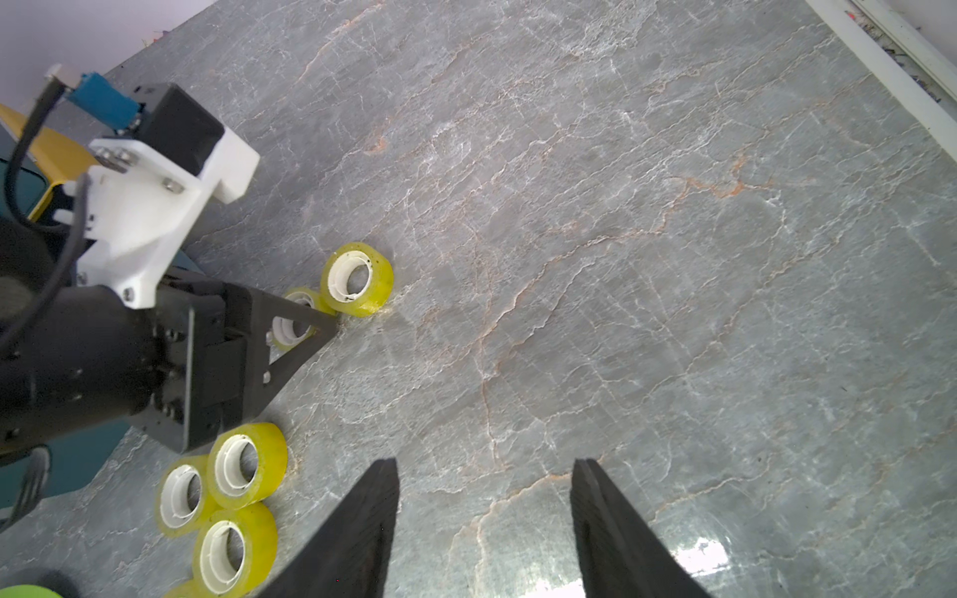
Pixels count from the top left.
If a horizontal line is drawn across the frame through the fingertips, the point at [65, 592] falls below it.
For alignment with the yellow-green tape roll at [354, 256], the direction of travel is left.
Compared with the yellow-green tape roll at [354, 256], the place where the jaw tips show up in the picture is lower.
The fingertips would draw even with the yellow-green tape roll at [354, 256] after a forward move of 16.6 cm.
